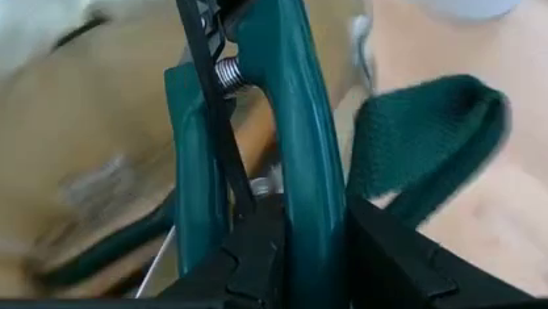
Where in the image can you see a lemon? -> no lemon visible
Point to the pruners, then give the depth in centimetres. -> x=238, y=78, 10.8 cm
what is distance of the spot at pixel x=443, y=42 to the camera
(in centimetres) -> about 31.1 cm
